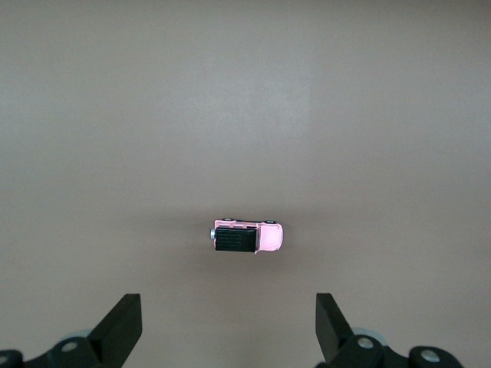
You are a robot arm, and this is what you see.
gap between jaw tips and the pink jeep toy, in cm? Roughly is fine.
~36 cm

